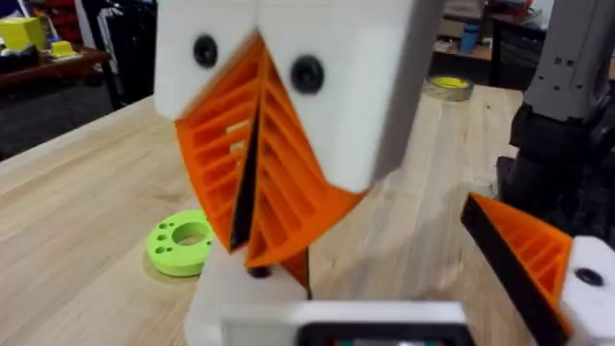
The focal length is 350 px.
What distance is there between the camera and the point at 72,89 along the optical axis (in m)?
3.219

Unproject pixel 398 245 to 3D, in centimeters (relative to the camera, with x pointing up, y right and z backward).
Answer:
(-7.8, 10.6, -39.8)

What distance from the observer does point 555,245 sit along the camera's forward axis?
0.541ft

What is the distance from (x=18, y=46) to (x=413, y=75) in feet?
5.597

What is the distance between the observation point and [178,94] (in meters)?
0.110

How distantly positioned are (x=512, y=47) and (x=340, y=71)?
1.703 m

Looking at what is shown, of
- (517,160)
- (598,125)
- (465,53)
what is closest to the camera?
(598,125)

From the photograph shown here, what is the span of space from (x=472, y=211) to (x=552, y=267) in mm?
49

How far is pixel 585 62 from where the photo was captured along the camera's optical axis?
34.1 cm

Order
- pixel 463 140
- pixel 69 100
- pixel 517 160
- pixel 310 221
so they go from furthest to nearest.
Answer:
pixel 69 100, pixel 463 140, pixel 517 160, pixel 310 221

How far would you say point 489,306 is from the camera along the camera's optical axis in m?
0.334

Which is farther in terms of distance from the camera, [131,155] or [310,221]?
[131,155]

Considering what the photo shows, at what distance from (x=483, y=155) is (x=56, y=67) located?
4.874 ft

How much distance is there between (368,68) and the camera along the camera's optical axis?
0.317ft

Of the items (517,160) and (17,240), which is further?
(517,160)

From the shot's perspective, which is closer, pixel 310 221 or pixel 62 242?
pixel 310 221

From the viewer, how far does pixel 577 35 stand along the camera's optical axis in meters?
0.339

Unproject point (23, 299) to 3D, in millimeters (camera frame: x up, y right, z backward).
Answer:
(-115, -263, -327)

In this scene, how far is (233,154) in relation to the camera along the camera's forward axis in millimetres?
138

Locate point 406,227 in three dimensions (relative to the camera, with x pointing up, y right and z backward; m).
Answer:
(-0.061, 0.124, -0.425)

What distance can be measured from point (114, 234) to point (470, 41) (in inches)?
80.47

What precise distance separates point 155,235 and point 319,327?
1.052 ft

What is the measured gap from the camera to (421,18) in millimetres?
91
